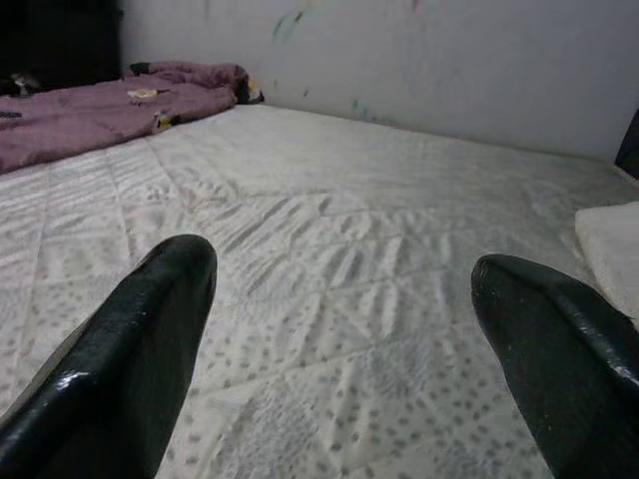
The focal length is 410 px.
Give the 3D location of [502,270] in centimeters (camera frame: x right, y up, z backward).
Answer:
(4.1, -0.7, -9.1)

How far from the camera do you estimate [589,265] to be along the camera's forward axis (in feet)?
1.939

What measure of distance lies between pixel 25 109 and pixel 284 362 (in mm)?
1042

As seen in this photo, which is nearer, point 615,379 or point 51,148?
point 615,379

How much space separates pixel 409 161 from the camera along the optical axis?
1013mm

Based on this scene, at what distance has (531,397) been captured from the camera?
3.04 inches

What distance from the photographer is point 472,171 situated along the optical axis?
100.3 cm

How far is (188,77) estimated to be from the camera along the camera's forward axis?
1.448 metres

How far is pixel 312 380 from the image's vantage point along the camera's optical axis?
345 mm

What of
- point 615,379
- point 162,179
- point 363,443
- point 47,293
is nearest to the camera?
point 615,379

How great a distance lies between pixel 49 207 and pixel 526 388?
0.677 metres

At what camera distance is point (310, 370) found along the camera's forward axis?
0.355 m

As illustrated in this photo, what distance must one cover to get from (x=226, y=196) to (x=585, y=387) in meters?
0.666

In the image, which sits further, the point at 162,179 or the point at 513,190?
the point at 513,190

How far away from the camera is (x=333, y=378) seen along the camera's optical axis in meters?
0.350

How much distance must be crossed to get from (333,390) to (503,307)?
0.275 meters

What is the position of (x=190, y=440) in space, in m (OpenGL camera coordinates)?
(-0.092, -0.142, -0.284)

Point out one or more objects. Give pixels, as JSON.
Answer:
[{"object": "wall", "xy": [399, 60]}]
